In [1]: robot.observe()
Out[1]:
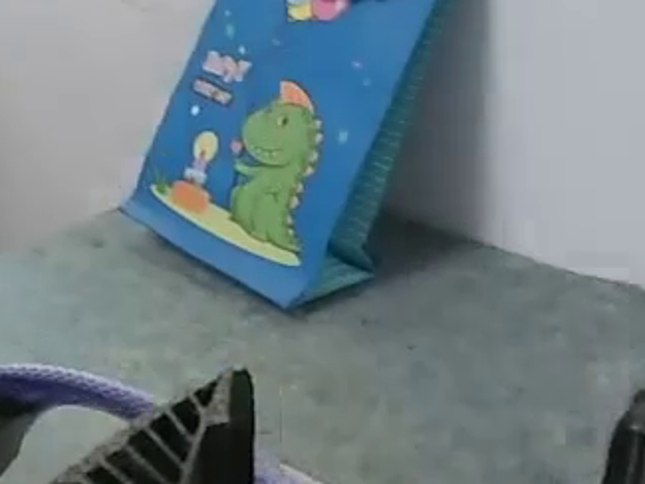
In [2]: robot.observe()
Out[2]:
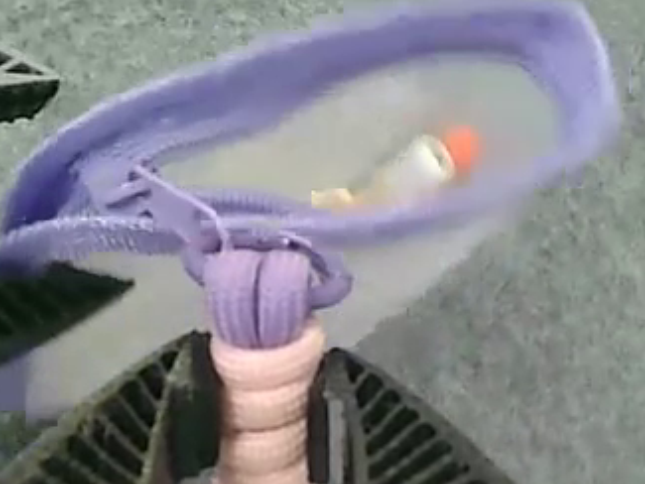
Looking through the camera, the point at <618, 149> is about 43.4 centimeters away.
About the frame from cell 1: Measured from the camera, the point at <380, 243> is 60.3 centimeters away.
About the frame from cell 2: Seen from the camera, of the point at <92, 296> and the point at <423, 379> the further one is the point at <423, 379>.
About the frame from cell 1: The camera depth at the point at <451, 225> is 61.6 centimeters.
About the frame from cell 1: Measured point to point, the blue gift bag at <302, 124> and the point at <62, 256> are 19.9 centimeters apart.
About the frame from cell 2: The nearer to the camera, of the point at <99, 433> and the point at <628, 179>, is the point at <99, 433>.
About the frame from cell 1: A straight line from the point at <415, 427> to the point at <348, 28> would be 25.3 centimeters long.
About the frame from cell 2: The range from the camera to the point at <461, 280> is 39.0 centimeters.
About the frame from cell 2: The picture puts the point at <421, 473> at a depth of 10.5 centimeters.
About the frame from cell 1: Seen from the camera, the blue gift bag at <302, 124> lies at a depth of 55.4 centimeters.
